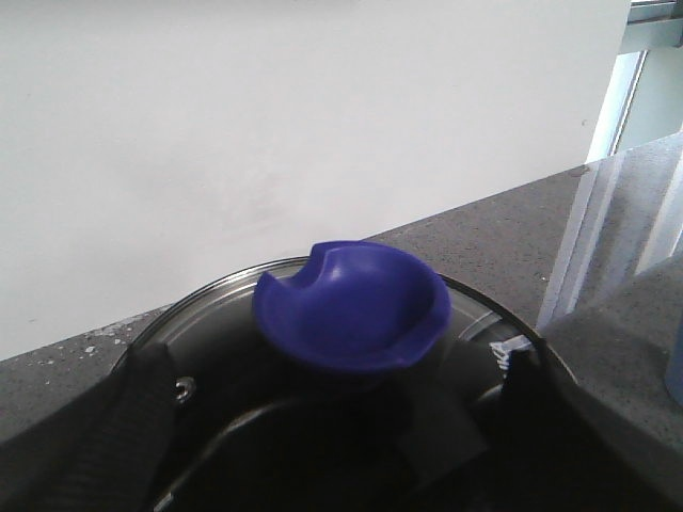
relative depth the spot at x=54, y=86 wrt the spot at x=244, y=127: -3.5 inches
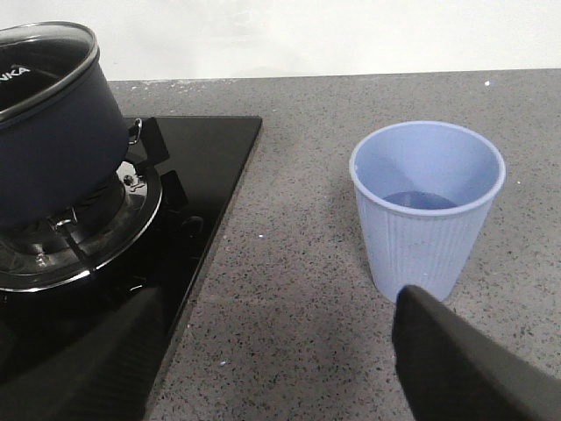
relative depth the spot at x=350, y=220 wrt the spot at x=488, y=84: -4.6 inches
